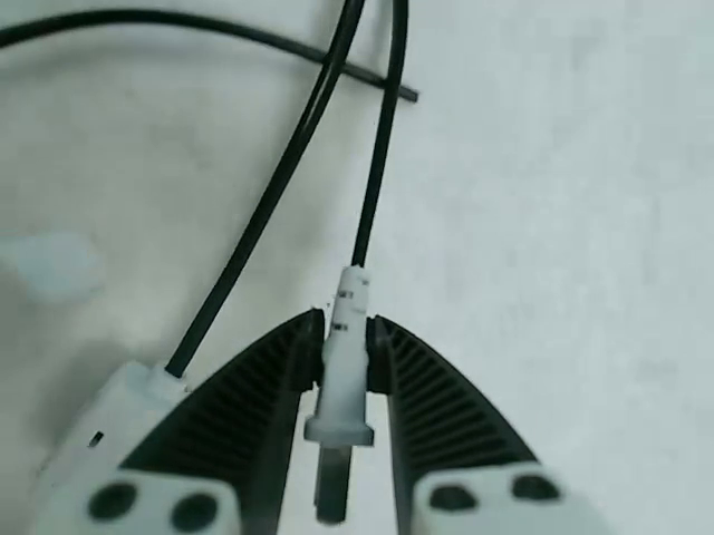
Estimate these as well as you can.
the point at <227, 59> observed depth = 0.14 m
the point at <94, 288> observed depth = 0.16 m
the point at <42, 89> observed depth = 0.14 m
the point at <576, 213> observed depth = 0.15 m
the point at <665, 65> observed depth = 0.15 m
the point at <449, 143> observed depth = 0.15 m
